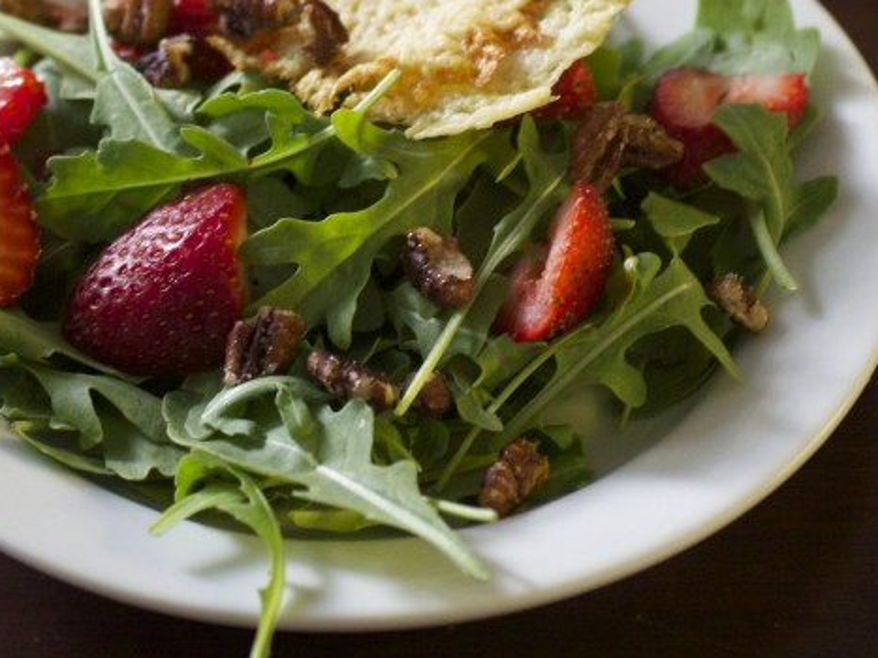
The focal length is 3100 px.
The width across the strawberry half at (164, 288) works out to 2.7 centimeters.
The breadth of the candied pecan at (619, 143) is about 1.5 centimeters.
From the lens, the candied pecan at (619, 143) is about 56.9 centimeters away.
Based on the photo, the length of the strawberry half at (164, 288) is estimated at 3.9 centimeters.
